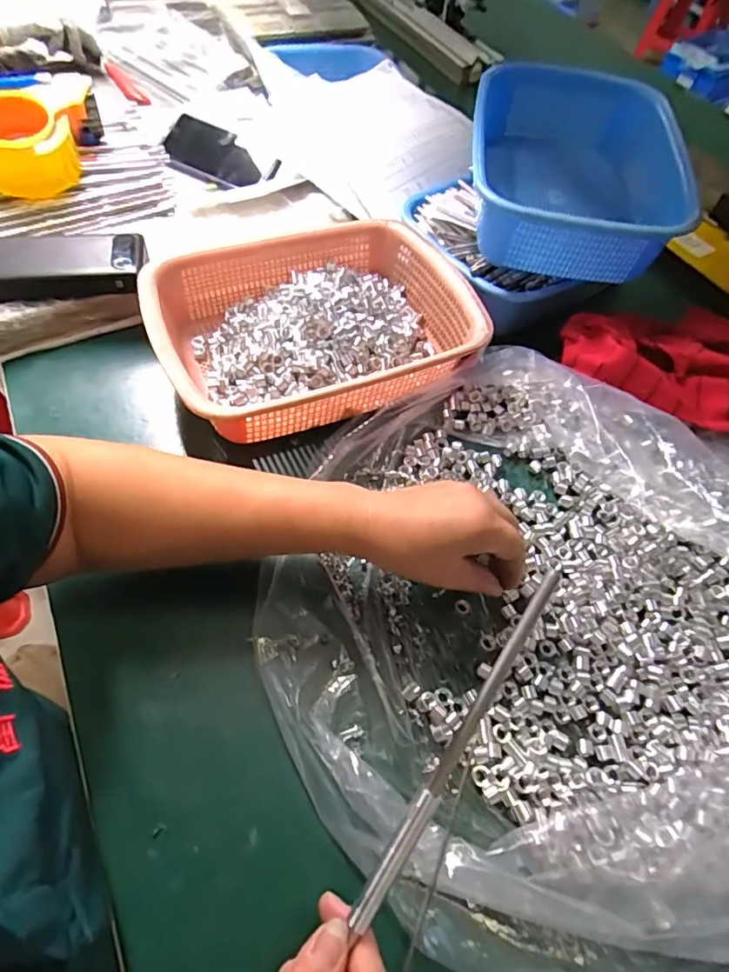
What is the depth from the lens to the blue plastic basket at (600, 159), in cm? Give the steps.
Edge pixels: (473, 175), (694, 176)
True span across the line of sight ~ 23.1 cm
Span in pixels = sqrt((694 - 473)**2 + (176 - 175)**2) = 221 px
Focal length ~ 520 px
Distance = focal length * true span / span in pixels = 520 * 23.1 / 221 = 54.4 cm
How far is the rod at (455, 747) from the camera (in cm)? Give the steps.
Edge pixels: (557, 571), (348, 941)
True span across the line of sight ~ 21.7 cm
Span in pixels = sqrt((557 - 348)**2 + (941 - 571)**2) = 425 px
Distance = focal length * true span / span in pixels = 520 * 21.7 / 425 = 26.6 cm
